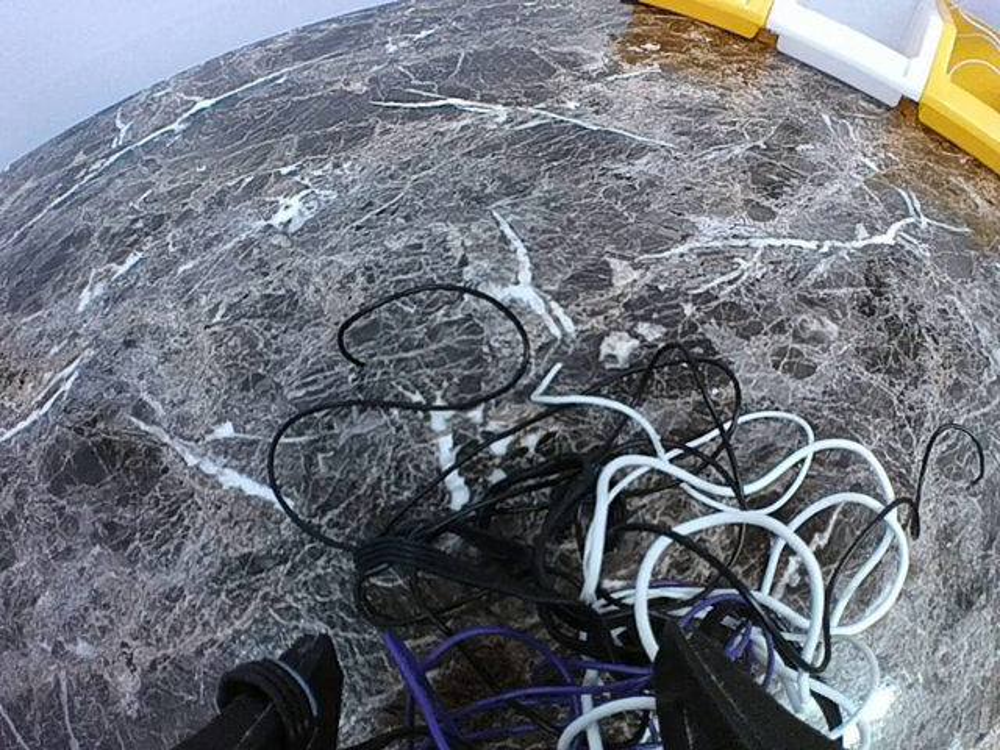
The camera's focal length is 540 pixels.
Determine the lateral and vertical displacement of the end effector required to align it with the white bin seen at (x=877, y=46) in the tool frame.
(a) left: 26.3 centimetres / up: 19.3 centimetres (b) right: 26.3 centimetres / up: 19.3 centimetres (c) left: 26.3 centimetres / down: 19.3 centimetres (d) right: 26.3 centimetres / down: 19.3 centimetres
(b)
fingertips to the white bin, forward component along the gripper's axis only?
(a) 50.3 centimetres (b) 25.9 centimetres
(b)
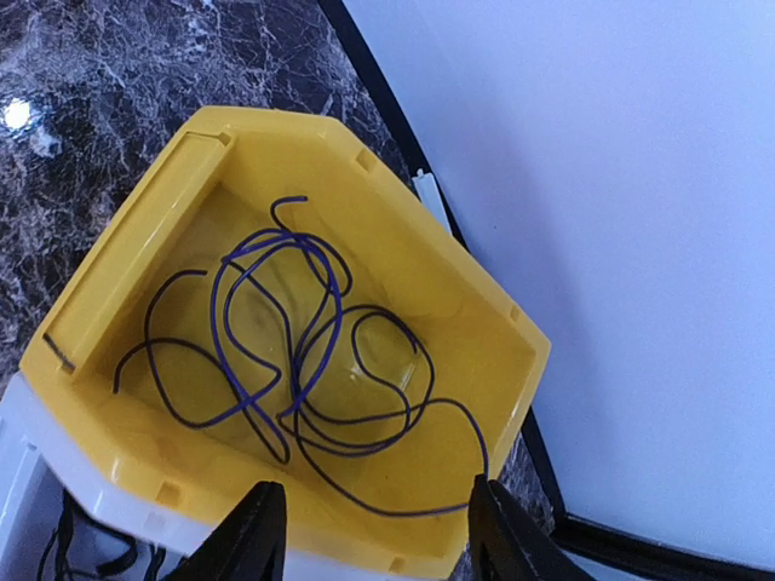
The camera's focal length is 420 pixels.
Determine the lateral and vertical displacement of the end effector required to align it with the yellow bin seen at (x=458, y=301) in the tool frame.
(a) left: 3.3 centimetres / up: 1.0 centimetres (b) right: 3.3 centimetres / up: 1.0 centimetres
(b)
fingertips to the yellow bin, forward component along the gripper's axis only?
(a) 9.0 centimetres (b) 16.8 centimetres
(a)
